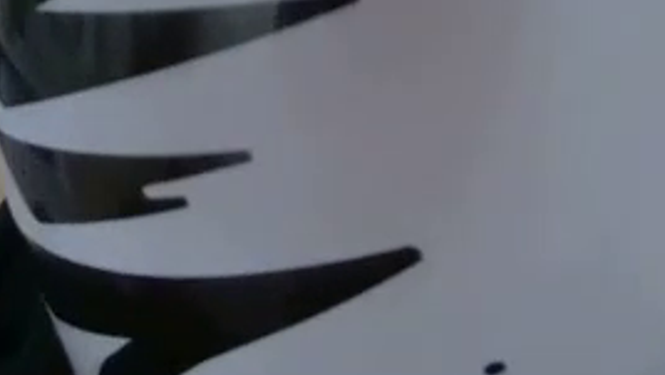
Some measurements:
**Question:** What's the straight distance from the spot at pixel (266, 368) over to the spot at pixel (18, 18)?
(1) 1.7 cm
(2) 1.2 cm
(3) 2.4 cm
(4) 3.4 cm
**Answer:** 4

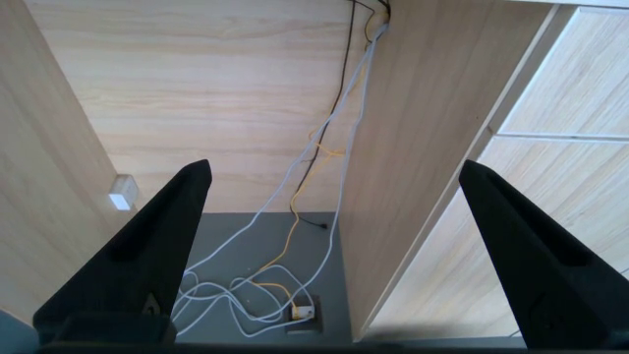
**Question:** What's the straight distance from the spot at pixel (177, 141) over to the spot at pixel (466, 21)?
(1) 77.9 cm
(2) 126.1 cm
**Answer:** 1

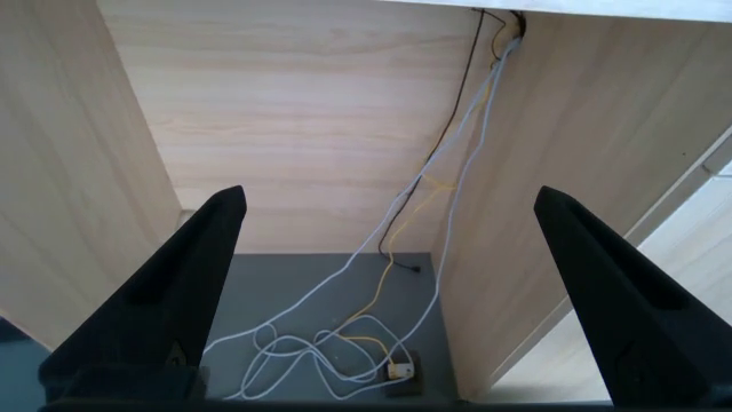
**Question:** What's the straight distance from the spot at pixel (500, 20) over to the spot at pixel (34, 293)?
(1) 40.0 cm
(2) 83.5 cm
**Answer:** 2

